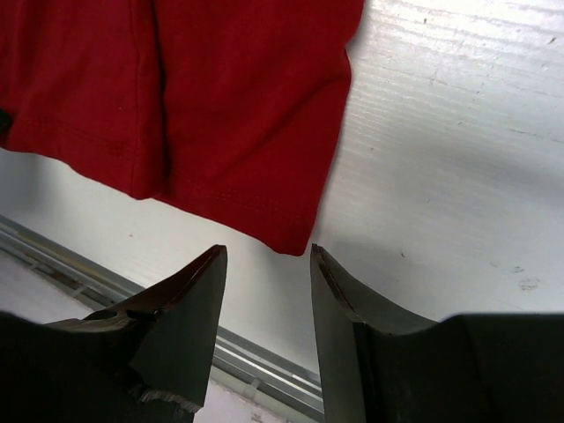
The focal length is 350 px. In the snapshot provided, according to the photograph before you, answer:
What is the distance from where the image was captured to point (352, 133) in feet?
0.476

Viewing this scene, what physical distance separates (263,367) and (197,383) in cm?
12.2

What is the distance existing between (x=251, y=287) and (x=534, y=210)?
0.138 m

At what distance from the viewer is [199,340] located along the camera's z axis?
10.2cm

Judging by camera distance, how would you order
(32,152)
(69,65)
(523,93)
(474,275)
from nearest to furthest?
(523,93)
(474,275)
(69,65)
(32,152)

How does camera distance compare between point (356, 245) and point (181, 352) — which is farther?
point (356, 245)

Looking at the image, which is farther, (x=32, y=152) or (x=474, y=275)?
(x=32, y=152)

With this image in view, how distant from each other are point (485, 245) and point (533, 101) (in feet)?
0.185

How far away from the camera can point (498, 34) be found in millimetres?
116

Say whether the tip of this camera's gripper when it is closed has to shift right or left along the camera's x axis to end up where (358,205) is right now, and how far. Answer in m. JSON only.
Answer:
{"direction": "right", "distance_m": 0.040}

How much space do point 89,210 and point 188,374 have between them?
17.6 cm

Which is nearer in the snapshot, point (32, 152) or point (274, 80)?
point (274, 80)

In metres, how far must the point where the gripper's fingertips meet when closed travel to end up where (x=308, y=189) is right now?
0.034

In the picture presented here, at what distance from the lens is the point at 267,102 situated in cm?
14.2

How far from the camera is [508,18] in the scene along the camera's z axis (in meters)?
0.113

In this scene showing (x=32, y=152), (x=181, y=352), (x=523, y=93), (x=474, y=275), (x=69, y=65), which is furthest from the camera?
(x=32, y=152)

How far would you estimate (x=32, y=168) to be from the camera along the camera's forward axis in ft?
0.769

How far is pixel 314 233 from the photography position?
0.168m

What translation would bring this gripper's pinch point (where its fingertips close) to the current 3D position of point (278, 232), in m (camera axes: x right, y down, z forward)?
(0.004, -0.009, 0.012)

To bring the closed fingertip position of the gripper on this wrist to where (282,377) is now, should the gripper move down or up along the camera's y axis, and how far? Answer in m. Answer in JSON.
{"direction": "down", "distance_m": 0.082}

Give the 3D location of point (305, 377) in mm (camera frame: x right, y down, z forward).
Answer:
(14, 95, 204)

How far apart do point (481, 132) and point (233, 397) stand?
0.692 ft

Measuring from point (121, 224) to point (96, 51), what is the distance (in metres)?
0.102

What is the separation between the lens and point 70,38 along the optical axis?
0.173m

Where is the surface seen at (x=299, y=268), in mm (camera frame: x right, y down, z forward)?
(9, 27, 179)

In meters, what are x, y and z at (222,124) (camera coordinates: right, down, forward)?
(-0.027, -0.041, 0.155)

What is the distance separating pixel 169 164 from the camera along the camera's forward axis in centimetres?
17.4
